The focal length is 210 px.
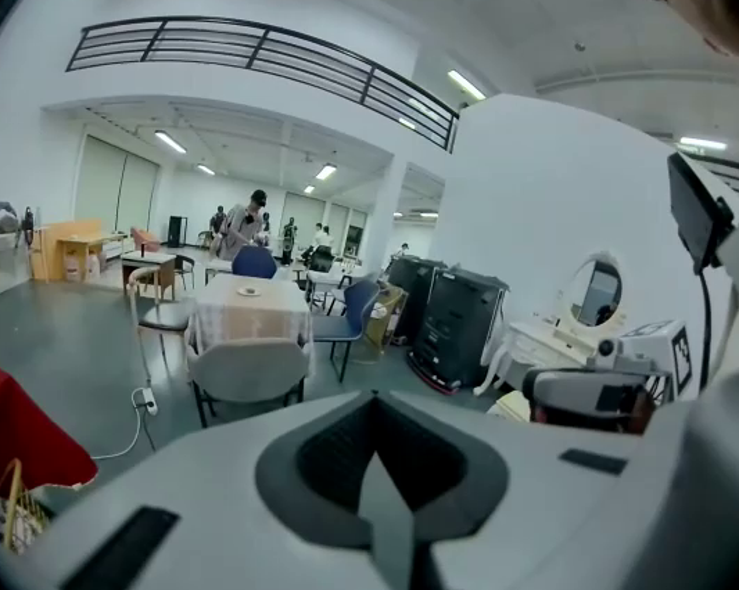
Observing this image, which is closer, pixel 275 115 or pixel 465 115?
pixel 275 115

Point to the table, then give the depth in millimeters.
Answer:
(258, 313), 1038 millimeters

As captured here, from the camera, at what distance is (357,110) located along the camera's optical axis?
6.714ft

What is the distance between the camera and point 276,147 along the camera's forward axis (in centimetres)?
337.9

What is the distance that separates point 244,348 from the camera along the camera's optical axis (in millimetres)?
531

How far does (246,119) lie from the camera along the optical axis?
2.285 m

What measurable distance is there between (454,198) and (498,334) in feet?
6.474

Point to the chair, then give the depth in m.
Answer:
[251, 374], 0.603 m

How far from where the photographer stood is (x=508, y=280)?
1914 mm

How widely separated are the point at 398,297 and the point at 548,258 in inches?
59.26

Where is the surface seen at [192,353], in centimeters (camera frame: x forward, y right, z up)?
(57.8, -60.5, -20.4)

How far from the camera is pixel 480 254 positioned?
2256 millimetres

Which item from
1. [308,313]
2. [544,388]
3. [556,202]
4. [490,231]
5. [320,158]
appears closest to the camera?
[544,388]

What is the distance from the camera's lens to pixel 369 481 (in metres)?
0.900

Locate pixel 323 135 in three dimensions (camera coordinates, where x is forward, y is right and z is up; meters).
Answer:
(2.658, -0.705, 2.427)

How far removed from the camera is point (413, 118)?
246.7 centimetres

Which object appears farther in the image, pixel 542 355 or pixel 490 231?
pixel 490 231

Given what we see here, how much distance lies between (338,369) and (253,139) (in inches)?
159.85

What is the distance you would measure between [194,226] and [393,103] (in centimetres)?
565.4
